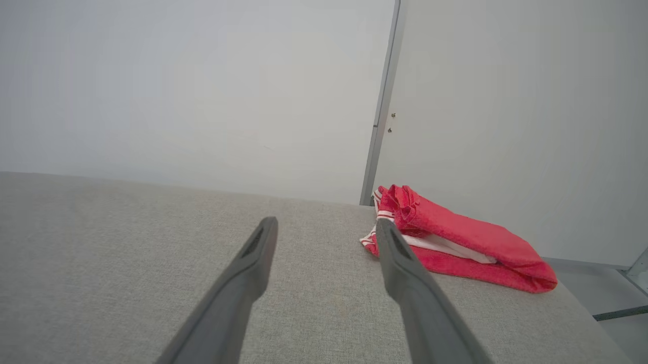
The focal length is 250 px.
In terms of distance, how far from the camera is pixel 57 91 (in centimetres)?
56.5

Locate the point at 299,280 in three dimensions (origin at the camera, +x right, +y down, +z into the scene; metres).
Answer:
(-0.024, 0.102, 0.256)

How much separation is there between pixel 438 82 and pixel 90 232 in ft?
2.140

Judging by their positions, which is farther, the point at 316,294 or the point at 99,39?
the point at 99,39

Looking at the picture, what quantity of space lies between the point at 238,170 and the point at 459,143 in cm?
55.2

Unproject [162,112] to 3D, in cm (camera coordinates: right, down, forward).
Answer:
(-37.6, -16.0, 57.4)

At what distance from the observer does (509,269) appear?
0.971 ft

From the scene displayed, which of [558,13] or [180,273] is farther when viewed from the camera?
[558,13]

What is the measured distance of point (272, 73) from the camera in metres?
0.523

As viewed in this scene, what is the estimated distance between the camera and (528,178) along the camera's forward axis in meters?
0.643

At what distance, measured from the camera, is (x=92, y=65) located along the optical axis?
0.533 metres

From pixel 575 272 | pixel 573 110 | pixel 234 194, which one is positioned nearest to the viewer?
pixel 234 194

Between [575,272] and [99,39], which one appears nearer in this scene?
[99,39]

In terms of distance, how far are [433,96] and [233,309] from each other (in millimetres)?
607

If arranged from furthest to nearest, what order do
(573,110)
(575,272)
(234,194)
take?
(575,272)
(573,110)
(234,194)

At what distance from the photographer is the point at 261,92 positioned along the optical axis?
1.775ft

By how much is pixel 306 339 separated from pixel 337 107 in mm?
453

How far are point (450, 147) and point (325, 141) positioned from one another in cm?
31.2

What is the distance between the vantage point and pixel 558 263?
76.7 centimetres

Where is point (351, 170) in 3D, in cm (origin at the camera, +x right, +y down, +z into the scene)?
(6.7, -2.6, 61.2)

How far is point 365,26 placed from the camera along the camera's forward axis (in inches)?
18.73

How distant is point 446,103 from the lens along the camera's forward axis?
0.568m

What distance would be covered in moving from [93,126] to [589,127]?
47.82 inches
